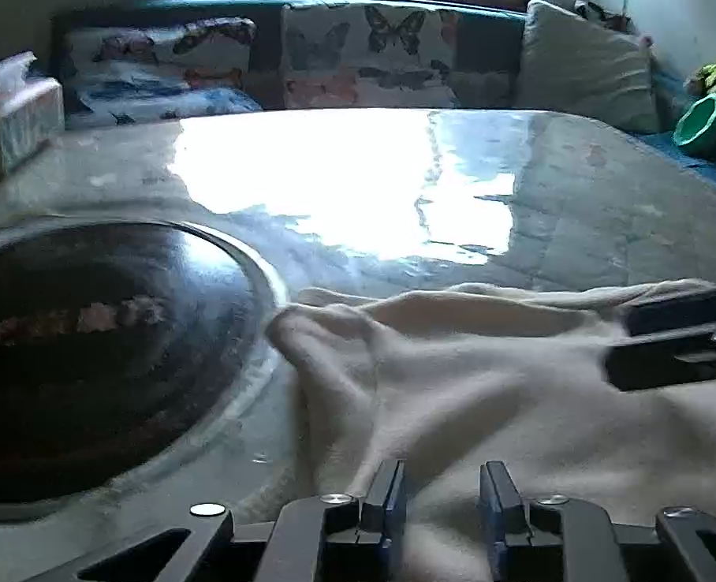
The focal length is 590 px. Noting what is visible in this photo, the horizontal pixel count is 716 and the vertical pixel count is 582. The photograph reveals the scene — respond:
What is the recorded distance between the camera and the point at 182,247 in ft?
1.128

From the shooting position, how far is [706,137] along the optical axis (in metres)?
1.740

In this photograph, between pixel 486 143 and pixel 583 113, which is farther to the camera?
pixel 583 113

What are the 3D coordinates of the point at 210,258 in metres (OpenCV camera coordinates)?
(-0.086, -0.019, 0.333)

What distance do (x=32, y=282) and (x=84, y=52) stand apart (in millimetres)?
1582

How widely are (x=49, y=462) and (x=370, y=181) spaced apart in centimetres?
31.4

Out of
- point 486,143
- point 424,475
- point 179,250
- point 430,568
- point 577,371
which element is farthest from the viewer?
point 486,143

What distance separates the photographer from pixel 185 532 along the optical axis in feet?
0.289

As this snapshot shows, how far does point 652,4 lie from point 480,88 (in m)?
1.122

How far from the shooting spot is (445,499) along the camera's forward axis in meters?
0.167

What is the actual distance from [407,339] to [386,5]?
185.6cm

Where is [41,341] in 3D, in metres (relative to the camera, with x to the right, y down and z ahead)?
(-0.158, 0.022, 0.260)

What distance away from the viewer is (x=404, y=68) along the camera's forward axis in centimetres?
186.8

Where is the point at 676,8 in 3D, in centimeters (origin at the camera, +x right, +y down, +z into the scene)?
(137.2, -131.8, 214.6)

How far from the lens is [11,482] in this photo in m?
0.187

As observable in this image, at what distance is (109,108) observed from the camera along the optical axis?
1468mm

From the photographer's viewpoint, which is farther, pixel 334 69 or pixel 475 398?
pixel 334 69

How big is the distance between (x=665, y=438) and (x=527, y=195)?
0.291 metres

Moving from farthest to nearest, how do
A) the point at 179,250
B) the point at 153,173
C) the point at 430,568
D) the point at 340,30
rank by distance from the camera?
the point at 340,30, the point at 153,173, the point at 179,250, the point at 430,568

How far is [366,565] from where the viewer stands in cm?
9.6

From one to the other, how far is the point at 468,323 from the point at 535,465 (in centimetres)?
7.3

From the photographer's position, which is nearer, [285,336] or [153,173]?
[285,336]

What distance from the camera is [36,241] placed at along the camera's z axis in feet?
1.124
